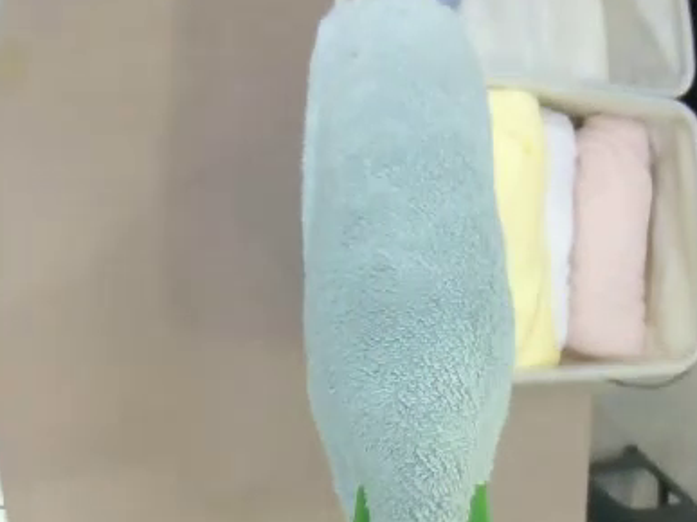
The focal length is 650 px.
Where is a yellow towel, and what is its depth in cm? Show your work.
Position in the image: (517, 125)
Endpoints: (515, 91), (534, 365)
Size in the image = √((534 - 515)² + (365 - 91)²) = 275 px
Actual size ≈ 20.6 cm
Depth = focal length · actual size / size in the image = 650 · 20.6 / 275 = 48.7 cm
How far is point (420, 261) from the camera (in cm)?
14.7
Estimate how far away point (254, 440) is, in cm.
59.1
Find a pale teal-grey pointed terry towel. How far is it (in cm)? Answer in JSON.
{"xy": [409, 332], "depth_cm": 14.2}
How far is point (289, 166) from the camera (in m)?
0.564
